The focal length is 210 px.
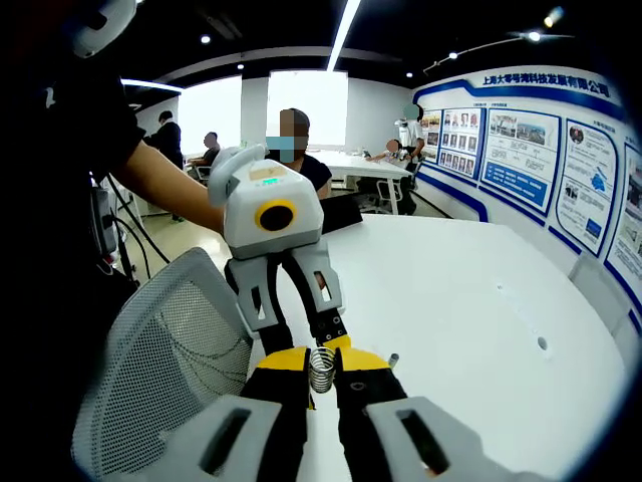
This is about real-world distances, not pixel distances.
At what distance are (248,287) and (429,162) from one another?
425.0 cm

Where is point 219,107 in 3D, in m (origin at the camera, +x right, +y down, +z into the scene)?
(-2.398, -3.199, 3.596)

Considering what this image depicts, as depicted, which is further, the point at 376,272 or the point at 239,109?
the point at 239,109

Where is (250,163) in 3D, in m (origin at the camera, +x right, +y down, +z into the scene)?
(-0.057, -0.066, 0.147)

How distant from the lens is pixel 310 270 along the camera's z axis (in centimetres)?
16.8

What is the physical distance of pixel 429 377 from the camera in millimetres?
247

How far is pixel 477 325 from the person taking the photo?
12.78 inches

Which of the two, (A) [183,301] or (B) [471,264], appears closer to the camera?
(A) [183,301]

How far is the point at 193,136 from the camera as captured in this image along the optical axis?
3821 mm

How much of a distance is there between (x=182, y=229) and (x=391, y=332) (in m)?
3.046

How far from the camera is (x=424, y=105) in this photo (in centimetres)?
320.6

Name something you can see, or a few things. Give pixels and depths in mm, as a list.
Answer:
- short metal stub (393, 357): 227 mm

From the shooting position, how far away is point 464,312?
0.360 meters

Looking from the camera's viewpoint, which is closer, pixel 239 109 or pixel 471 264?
pixel 471 264

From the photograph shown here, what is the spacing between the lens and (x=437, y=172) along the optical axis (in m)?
3.234

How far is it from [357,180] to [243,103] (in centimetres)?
329.0

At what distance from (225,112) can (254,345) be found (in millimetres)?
5119

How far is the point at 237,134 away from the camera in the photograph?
12.912 ft
